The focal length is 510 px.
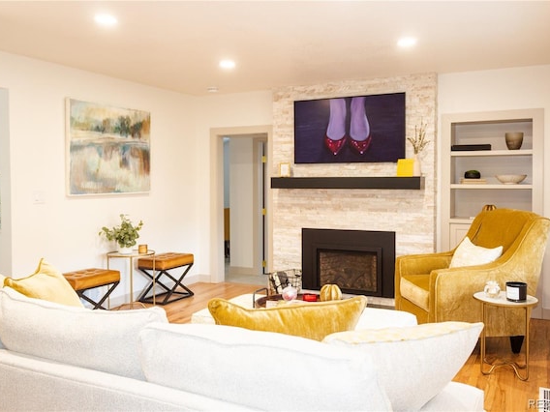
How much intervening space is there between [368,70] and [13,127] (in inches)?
131

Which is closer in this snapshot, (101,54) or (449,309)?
(449,309)

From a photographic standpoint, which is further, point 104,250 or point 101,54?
point 104,250

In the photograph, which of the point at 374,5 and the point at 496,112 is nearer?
the point at 374,5

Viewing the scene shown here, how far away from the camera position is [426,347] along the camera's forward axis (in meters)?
1.37

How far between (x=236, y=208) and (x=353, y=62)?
3.37 meters

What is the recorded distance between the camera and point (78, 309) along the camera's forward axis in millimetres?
1736

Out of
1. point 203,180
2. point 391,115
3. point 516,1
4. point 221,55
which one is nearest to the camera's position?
point 516,1

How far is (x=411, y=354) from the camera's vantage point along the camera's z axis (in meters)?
1.35

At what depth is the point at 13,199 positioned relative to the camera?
14.7 feet

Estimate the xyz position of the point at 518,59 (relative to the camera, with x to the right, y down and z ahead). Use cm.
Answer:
(220, -133, 460)

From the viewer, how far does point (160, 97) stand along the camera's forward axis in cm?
611

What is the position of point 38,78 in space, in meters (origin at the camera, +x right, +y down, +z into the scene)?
(-2.18, -1.17, 4.73)

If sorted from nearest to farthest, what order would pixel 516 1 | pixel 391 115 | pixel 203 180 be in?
1. pixel 516 1
2. pixel 391 115
3. pixel 203 180

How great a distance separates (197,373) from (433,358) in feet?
2.08

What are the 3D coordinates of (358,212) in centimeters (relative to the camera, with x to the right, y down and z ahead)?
(92, 7, 559)

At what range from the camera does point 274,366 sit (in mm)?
1248

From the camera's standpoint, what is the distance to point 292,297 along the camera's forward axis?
136 inches

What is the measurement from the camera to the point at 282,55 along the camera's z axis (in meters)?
4.49

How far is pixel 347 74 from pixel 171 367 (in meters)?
4.39

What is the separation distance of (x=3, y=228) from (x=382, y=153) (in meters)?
3.72

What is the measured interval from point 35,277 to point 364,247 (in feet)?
12.6

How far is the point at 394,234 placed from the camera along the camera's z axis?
5.38 metres
